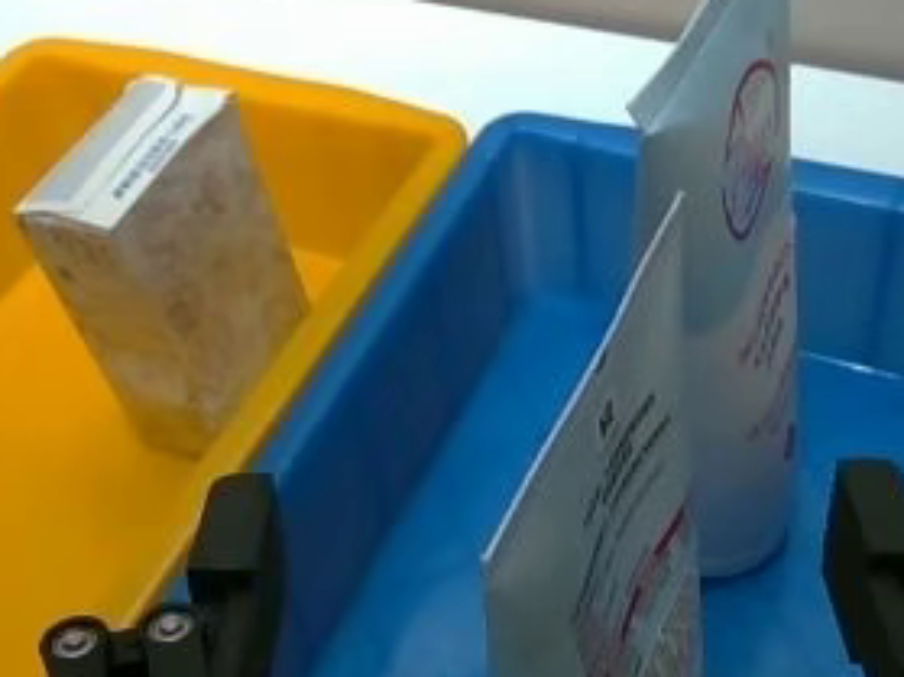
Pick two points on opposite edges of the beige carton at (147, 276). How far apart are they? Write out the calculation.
Actual size ≈ 6.9 cm
Edges: (71, 321), (273, 204)
Size in the image = sqrt((273 - 71)^2 + (321 - 204)^2) = 233 px
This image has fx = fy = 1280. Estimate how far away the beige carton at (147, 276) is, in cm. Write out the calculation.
Distance from the camera = focal length * actual size / size in the image = 1280 * 6.9 / 233 = 37.9 cm
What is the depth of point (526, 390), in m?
0.419
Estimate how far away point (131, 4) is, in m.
0.602
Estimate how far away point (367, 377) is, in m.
0.343
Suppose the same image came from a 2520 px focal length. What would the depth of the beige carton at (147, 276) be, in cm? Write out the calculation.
Distance from the camera = focal length * actual size / size in the image = 2520 * 6.9 / 233 = 74.6 cm
